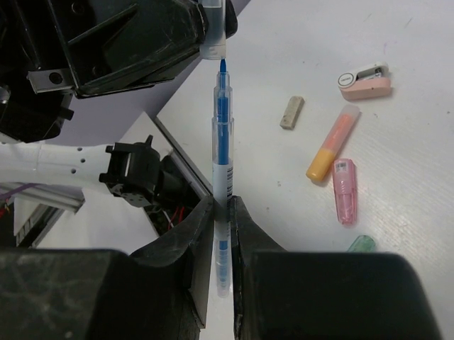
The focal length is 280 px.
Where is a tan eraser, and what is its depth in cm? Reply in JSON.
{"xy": [295, 103], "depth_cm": 44.0}
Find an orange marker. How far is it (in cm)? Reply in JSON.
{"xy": [323, 159], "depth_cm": 36.9}
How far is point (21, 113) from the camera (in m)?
0.233
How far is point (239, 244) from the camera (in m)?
0.085
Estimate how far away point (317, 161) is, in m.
0.373
